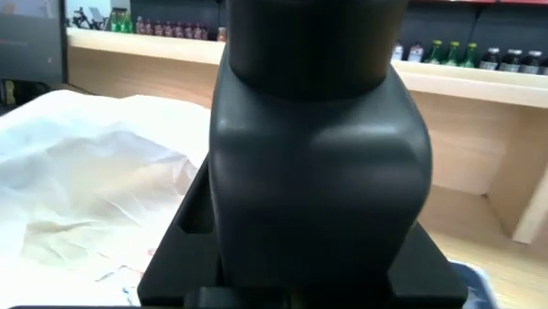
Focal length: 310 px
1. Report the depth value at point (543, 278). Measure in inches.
Around 12.9 in.
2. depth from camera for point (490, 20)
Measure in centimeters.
Around 165.8 cm.
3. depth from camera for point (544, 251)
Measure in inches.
Around 14.4 in.
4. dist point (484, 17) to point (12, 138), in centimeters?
Around 206.6 cm.
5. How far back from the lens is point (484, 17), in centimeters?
Around 166.2 cm.
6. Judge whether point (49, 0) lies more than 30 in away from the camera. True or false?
False.
